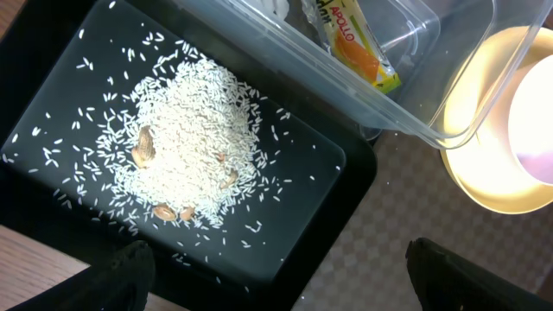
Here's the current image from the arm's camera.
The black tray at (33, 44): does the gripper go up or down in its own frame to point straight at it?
In the gripper's frame, the vertical direction toward the black tray at (33, 44) is up.
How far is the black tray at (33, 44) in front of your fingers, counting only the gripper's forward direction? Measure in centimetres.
Around 14.1 cm to go.
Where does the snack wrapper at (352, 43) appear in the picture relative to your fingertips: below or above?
In the picture, the snack wrapper at (352, 43) is above the fingertips.
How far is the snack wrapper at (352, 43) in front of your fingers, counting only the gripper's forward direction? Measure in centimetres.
Around 18.8 cm to go.
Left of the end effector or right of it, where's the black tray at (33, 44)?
Hmm, left.
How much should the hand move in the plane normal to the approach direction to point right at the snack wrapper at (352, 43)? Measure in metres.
Move 0.063 m to the right and 0.053 m up.
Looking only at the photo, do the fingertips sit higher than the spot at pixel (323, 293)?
Yes.
